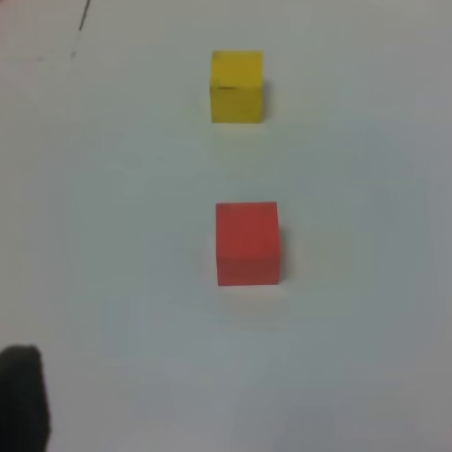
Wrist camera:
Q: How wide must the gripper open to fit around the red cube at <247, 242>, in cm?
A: around 4.0 centimeters
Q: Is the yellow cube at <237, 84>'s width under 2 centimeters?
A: no
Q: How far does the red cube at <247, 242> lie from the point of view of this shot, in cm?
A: around 36.8 centimeters
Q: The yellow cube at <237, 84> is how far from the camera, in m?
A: around 0.448 meters
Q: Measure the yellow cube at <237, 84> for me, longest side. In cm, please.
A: around 5.5 centimeters
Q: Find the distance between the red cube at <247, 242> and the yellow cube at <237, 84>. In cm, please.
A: around 14.0 centimeters
